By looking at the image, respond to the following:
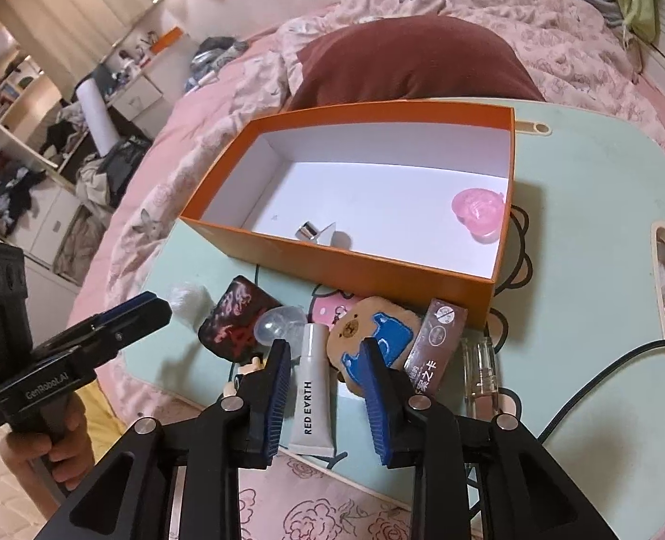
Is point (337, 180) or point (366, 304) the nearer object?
point (366, 304)

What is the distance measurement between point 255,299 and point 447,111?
186 mm

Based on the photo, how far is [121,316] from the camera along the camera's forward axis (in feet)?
0.451

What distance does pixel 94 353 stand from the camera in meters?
0.108

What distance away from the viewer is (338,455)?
15.2 centimetres

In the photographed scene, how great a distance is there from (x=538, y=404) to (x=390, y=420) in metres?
0.115

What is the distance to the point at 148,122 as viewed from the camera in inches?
48.42

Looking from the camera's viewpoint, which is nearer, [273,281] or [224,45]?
[273,281]

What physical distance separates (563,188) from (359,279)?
0.580 ft

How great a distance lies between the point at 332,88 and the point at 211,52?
1.296 metres

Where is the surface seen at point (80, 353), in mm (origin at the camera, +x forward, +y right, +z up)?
(98, -122, -40)

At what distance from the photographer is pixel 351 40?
11.14 inches

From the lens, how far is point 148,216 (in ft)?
1.439

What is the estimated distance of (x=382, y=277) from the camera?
14.6 centimetres

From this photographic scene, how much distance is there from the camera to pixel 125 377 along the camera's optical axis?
359 millimetres

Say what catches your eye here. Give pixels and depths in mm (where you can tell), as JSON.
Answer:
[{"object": "white tube", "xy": [312, 395], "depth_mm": 162}, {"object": "white fluffy ball", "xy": [188, 300], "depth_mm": 240}, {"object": "clear vial", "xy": [478, 371]}, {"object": "brown packet", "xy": [436, 353], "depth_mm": 124}, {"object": "clear plastic capsule", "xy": [281, 323]}, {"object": "pink round trinket", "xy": [478, 213], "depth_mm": 180}]

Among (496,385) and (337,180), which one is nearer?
(496,385)

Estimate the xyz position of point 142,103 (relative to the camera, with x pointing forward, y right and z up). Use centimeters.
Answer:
(110.0, -98.1, 87.1)
